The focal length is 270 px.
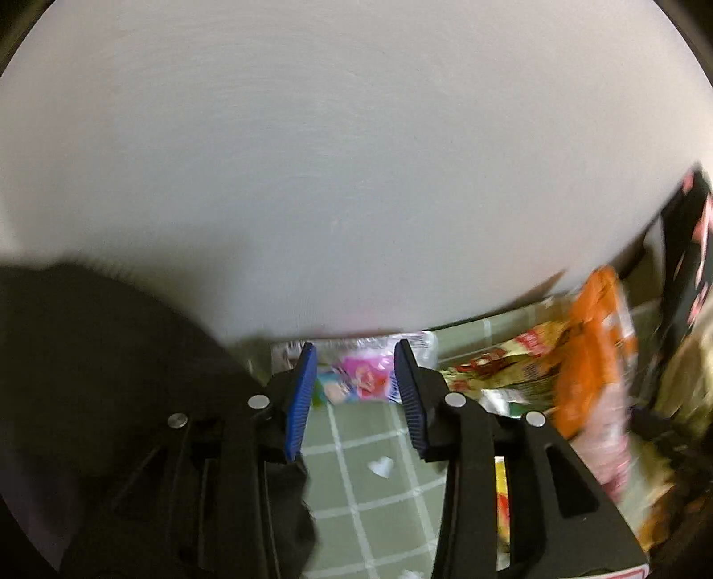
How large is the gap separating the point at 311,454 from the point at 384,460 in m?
0.06

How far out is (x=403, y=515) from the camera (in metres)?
0.15

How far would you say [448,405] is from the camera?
0.242 ft

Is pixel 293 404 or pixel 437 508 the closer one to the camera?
pixel 293 404

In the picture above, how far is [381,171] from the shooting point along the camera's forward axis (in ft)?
0.30

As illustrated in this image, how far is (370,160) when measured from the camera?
8.7 cm

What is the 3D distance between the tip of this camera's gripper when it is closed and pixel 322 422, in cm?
9.0

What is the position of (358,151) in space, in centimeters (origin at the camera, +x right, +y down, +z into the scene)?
(0.1, -4.5, 8.4)

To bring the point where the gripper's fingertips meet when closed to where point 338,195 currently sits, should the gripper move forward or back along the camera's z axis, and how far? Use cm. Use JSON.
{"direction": "back", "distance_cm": 3.2}

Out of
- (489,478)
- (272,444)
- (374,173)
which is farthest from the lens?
(374,173)

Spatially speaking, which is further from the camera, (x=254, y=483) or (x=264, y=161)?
(x=264, y=161)

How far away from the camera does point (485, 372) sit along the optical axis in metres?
0.19

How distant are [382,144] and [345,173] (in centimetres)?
1.7

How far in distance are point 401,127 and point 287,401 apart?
0.317 ft

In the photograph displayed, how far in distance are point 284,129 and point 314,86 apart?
17mm

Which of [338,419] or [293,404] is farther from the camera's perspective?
[338,419]

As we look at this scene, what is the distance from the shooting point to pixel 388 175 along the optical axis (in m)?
0.09

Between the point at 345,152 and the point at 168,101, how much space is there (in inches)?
2.40

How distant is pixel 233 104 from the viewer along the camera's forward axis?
6.1cm

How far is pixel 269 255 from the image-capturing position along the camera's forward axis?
11.7 centimetres

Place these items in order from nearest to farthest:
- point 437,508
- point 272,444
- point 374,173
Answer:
point 272,444
point 374,173
point 437,508

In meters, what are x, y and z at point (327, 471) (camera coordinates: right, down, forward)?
(-0.019, 0.135, 0.165)

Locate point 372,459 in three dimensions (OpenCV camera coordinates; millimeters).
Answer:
(14, 129, 174)

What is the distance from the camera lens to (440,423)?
0.07 m

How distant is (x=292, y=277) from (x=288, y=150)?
0.07 metres

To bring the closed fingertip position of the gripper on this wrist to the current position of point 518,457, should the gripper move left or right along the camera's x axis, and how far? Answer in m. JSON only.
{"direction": "right", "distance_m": 0.048}

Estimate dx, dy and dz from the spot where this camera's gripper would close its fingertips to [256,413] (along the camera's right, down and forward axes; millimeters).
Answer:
(-29, 4, -58)
